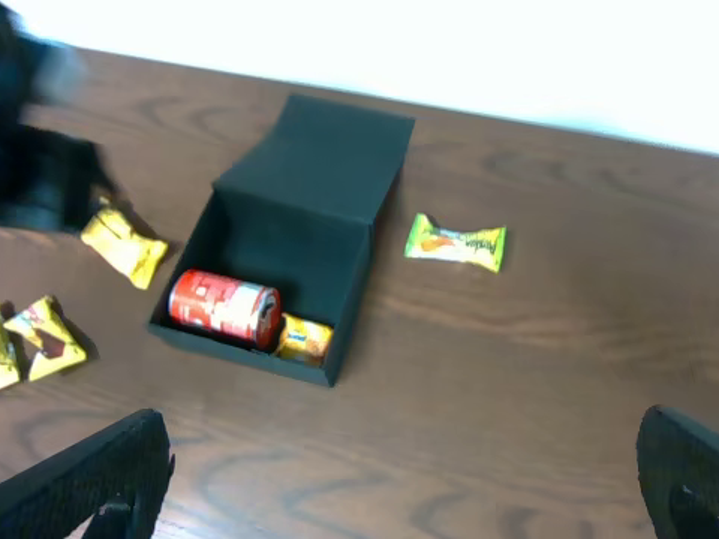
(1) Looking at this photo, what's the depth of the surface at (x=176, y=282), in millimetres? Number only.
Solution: 553
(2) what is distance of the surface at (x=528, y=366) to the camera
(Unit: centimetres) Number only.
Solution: 56.2
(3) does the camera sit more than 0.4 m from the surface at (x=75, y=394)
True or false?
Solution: True
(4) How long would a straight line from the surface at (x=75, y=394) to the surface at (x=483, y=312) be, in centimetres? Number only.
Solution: 48.4
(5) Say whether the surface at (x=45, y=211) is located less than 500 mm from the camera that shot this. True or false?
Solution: True
